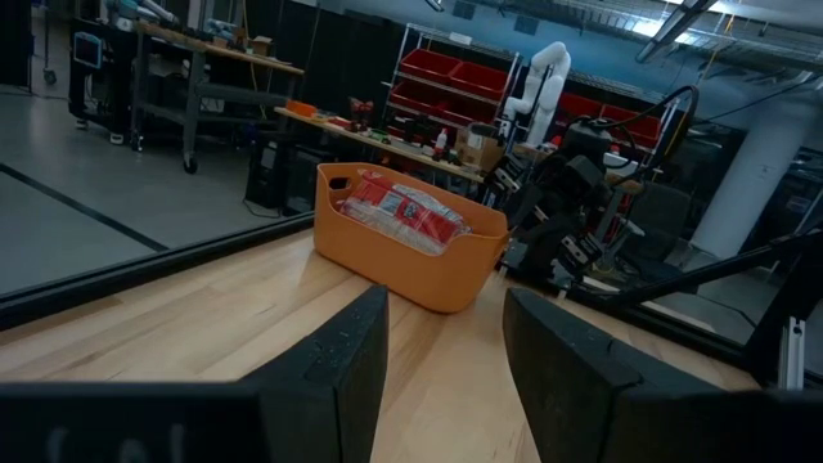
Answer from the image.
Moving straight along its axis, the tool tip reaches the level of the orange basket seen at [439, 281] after 37.8 cm.
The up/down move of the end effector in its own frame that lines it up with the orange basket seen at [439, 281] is 17.7 cm down.
